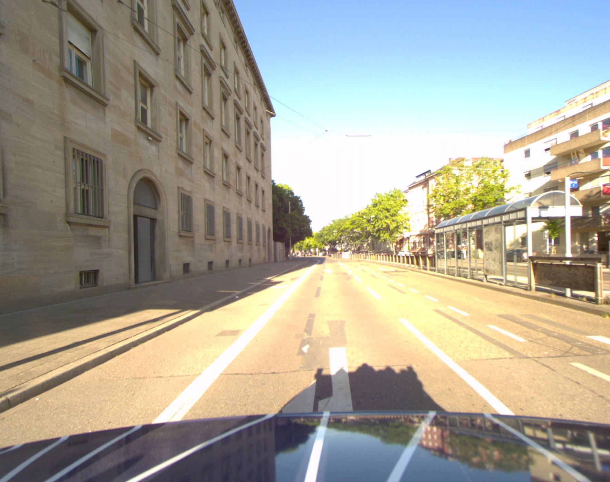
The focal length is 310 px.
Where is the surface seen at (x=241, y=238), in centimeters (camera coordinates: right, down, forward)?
(-521, -13, 2655)

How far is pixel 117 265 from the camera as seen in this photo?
37.7 ft

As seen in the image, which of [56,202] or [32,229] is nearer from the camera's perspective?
[32,229]

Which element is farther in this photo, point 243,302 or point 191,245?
point 191,245

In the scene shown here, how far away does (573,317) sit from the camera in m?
6.47

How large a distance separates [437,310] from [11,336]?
30.3ft

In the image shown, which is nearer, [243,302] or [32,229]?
[32,229]

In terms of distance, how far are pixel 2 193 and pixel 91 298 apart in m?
3.78

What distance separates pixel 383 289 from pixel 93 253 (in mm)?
10196

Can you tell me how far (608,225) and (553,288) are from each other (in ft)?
99.0

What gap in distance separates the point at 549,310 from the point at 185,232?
15.5 metres

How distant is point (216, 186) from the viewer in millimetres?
21598

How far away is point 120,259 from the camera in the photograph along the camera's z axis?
38.2ft

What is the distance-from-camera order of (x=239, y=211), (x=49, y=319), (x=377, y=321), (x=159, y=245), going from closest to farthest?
1. (x=377, y=321)
2. (x=49, y=319)
3. (x=159, y=245)
4. (x=239, y=211)

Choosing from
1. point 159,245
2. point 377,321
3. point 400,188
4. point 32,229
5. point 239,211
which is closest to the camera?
point 377,321

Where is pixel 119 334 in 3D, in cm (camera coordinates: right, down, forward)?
(-372, 189, 651)

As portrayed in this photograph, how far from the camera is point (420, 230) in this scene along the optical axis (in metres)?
64.4

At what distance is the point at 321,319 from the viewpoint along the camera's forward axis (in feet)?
24.8

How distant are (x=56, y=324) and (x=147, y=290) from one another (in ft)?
18.5

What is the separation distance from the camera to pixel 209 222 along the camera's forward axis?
19844 mm

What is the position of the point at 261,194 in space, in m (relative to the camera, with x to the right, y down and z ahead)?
(-4.69, -5.09, 35.67)

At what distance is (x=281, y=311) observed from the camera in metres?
8.79

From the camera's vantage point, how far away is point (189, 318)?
8174 mm
